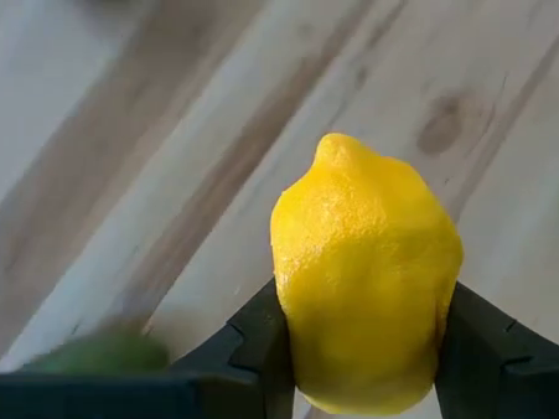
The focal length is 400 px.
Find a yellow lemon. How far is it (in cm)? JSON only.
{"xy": [366, 270], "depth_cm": 7.6}
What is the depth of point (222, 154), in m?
0.20
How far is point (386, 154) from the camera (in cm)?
20.2
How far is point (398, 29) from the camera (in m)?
0.21
